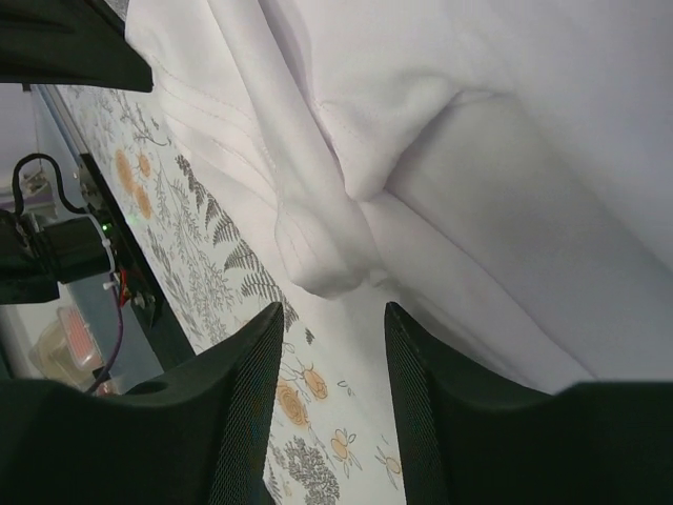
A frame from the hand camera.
forward distance from fingertips along the tool axis to the plain white soft cloth t-shirt at (459, 160): 2.2cm
side shift to align with the plain white soft cloth t-shirt at (459, 160): 3.9cm right
